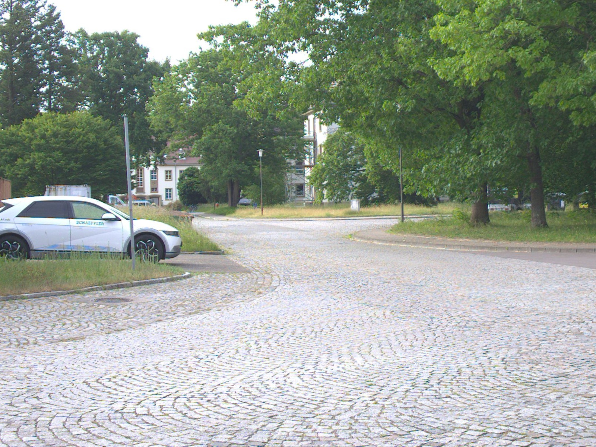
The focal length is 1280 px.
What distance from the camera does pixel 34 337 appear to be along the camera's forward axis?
1578cm

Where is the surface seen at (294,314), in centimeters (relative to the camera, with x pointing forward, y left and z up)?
(1711, 5, -122)

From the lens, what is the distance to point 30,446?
792 cm

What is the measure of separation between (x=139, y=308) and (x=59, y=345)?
14.4 feet

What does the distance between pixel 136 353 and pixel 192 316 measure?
18.6 feet

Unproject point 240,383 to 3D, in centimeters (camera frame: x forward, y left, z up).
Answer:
(1038, 47, -129)

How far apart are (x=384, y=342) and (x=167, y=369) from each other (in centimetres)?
273

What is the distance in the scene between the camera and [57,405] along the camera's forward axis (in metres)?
9.48

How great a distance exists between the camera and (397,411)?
9.01 meters

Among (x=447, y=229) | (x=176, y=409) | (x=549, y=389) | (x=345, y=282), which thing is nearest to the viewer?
(x=176, y=409)

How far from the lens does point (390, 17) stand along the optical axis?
39.4m

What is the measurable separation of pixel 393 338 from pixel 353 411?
14.9ft

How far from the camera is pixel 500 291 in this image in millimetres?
20260

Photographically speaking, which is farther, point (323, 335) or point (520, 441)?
point (323, 335)

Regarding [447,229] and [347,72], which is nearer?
[347,72]

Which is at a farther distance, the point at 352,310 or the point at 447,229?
the point at 447,229

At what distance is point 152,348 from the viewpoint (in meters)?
13.3

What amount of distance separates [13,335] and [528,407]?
340 inches

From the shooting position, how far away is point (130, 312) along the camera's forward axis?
62.0ft

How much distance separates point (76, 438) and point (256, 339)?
5580 millimetres

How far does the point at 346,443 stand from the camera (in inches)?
313

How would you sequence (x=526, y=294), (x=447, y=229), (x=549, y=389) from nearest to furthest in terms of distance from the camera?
(x=549, y=389), (x=526, y=294), (x=447, y=229)

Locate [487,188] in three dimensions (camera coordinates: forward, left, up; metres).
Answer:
(40.68, -6.03, 1.11)
